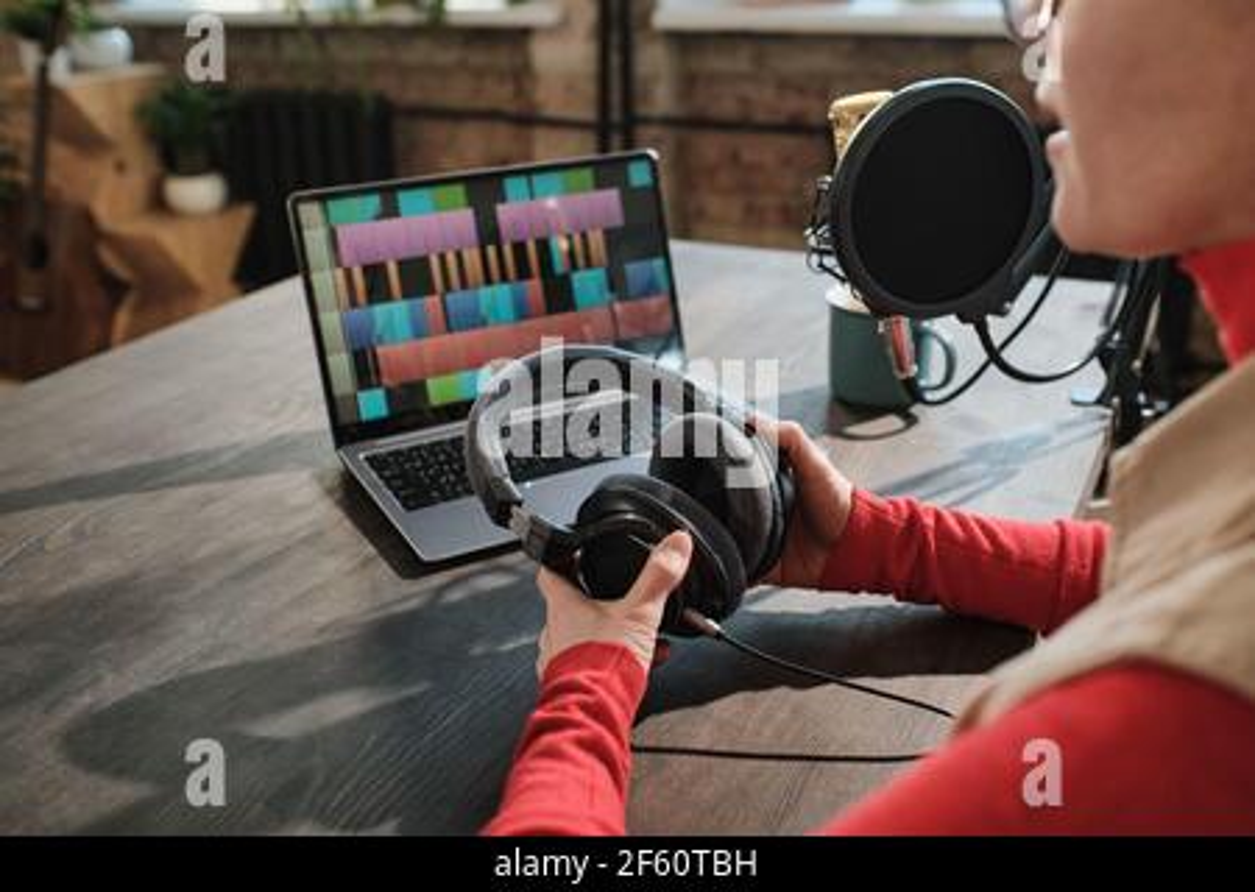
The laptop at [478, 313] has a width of 0.34 meters.
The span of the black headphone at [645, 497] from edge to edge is 0.15 meters.
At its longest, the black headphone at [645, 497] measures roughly 0.21 meters.
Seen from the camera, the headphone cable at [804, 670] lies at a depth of 1.22 meters.
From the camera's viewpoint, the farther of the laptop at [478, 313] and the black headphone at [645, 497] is the laptop.
